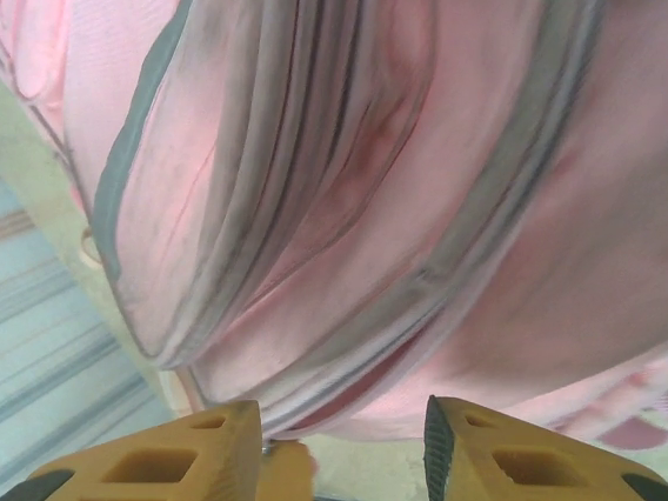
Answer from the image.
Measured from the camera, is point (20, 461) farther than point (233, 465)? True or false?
True.

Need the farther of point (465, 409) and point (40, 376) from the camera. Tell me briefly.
Looks like point (40, 376).

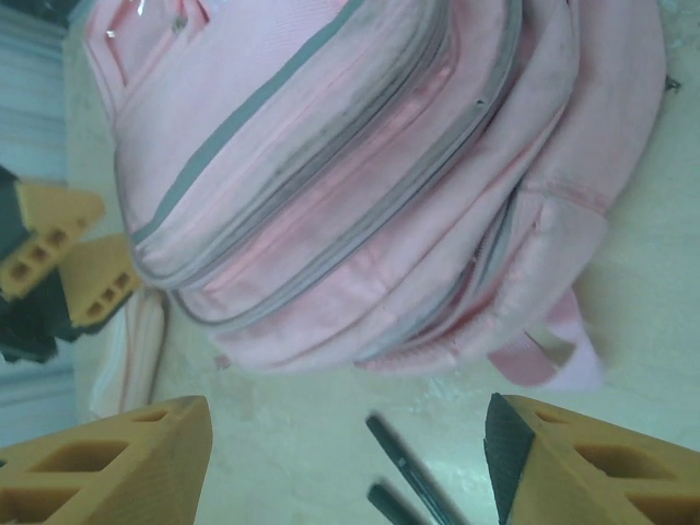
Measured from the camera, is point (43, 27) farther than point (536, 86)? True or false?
True.

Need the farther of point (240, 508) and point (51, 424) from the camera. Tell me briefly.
Looks like point (51, 424).

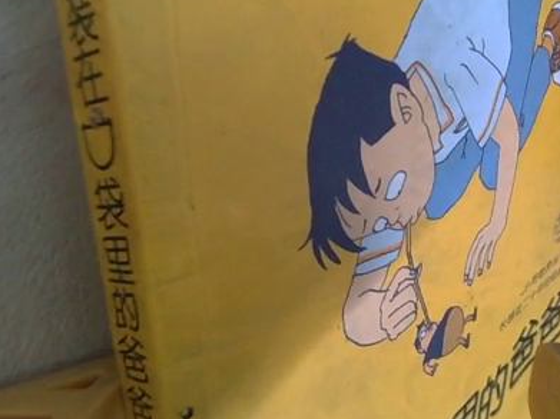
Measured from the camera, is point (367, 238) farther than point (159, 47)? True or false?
True.

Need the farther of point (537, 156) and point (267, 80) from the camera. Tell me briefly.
Looks like point (537, 156).

